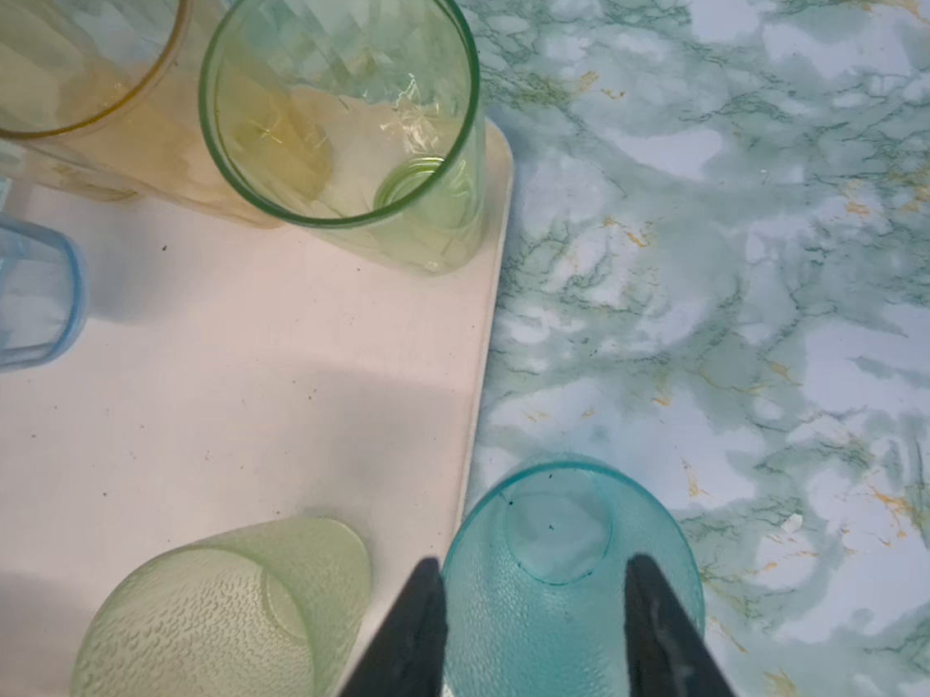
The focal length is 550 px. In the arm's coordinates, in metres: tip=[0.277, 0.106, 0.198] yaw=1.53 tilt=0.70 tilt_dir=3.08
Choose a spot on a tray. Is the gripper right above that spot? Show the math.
Tray: at (267, 383)
Going straight down, the gripper lands at: (517, 515)
Gap right in the image ≈ -0.129 m
Gap up in the image ≈ 0.042 m
Image right, in the arm's axes = (cos(yaw), sin(yaw)) = (cos(1.53), sin(1.53)) = (0.041, 0.999)
Image up, in the arm's axes = (-sin(yaw), cos(yaw)) = (-0.999, 0.041)
Move = gap right × image right + gap up × image up = -0.129 × (0.041, 0.999) + 0.042 × (-0.999, 0.041) = (-0.047, -0.127) m
Goal = tip + move = (0.277, 0.106) + (-0.047, -0.127) = (0.230, -0.021) m
Distance to move = √((-0.047)² + (-0.127)²) = 0.135 m
Lined up (within 0.02 m)? 0.135 ≥ 0.02, so no
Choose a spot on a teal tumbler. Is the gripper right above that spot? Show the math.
Teal tumbler: at (567, 636)
Going straight down, the gripper lands at: (517, 515)
Gap right in the image ≈ 0.015 m
Gap up in the image ≈ -0.032 m
Image right, in the arm's axes = (cos(yaw), sin(yaw)) = (cos(1.53), sin(1.53)) = (0.041, 0.999)
Image up, in the arm's axes = (-sin(yaw), cos(yaw)) = (-0.999, 0.041)
Move = gap right × image right + gap up × image up = 0.015 × (0.041, 0.999) + (-0.032) × (-0.999, 0.041) = (0.033, 0.014) m
Goal = tip + move = (0.277, 0.106) + (0.033, 0.014) = (0.310, 0.120) m
Distance to move = √(0.033² + 0.014²) = 0.036 m
Lined up (within 0.02 m)? 0.036 ≥ 0.02, so no
